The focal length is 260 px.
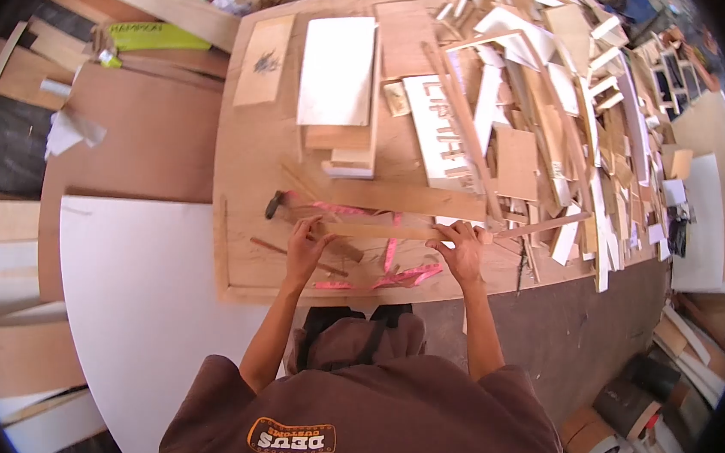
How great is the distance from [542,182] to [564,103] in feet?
0.868

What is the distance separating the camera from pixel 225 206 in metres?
0.750

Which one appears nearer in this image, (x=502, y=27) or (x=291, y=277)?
(x=291, y=277)

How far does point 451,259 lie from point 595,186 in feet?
2.070

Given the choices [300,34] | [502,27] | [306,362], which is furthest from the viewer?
[300,34]

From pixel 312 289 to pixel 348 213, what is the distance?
24.0 centimetres

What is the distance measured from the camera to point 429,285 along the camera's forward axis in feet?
2.272

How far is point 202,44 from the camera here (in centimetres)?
109.4

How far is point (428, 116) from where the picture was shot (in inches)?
27.69

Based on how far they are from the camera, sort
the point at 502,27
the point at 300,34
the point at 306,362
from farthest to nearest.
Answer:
the point at 300,34 → the point at 502,27 → the point at 306,362

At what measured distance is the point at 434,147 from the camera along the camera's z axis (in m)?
0.695

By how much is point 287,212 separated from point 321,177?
138 millimetres

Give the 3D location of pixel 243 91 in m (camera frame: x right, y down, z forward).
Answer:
(-0.409, -0.471, 0.763)

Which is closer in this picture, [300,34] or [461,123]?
[461,123]

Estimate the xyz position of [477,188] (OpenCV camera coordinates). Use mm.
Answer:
(320, -104, 677)

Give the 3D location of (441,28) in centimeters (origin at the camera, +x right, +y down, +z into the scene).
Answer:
(30.1, -73.3, 74.3)

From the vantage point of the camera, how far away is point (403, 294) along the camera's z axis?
0.691 m

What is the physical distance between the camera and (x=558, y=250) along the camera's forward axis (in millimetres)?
605

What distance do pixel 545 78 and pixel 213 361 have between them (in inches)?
40.67

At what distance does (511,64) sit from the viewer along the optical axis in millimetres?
671

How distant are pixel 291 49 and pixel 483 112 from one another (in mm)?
685

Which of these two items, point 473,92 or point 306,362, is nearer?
point 306,362

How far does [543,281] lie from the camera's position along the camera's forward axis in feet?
2.218
